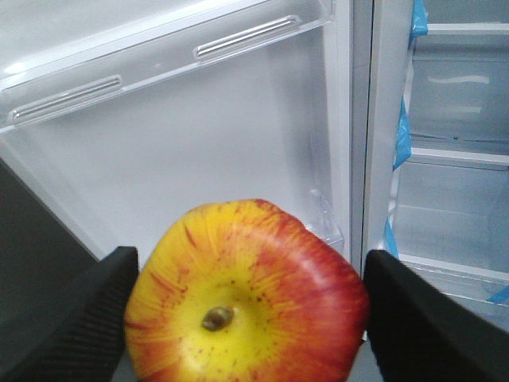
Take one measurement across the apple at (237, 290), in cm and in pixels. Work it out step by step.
Physical size ≈ 6.1 cm
Endpoints: (133, 290), (365, 290)
Size in the image = 365 - 133 = 232 px
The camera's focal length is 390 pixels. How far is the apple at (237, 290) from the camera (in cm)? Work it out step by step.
Depth = focal length * physical size / size in the image = 390 * 6.1 / 232 = 10.3 cm
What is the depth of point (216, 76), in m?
0.383
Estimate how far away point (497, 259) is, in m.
1.030
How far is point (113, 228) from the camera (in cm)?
46.2
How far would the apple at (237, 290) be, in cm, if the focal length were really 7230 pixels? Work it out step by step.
Depth = focal length * physical size / size in the image = 7230 * 6.1 / 232 = 190.1 cm
